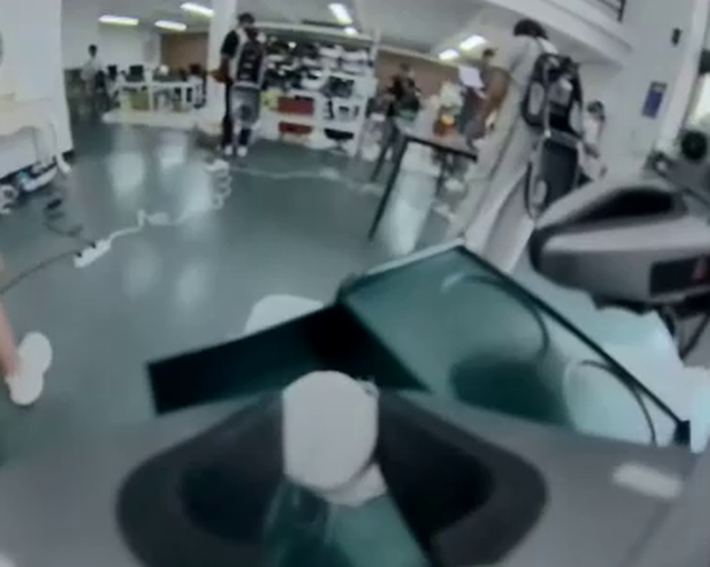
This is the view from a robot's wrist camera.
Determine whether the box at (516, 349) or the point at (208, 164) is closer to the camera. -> The box at (516, 349) is nearer.
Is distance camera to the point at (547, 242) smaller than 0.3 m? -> Yes
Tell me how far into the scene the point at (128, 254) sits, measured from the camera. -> It's 1.28 m away.
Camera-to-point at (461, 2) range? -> Maybe 2.76 m.
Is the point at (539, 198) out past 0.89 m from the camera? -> Yes
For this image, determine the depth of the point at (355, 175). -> Somewhere near 3.06 m.
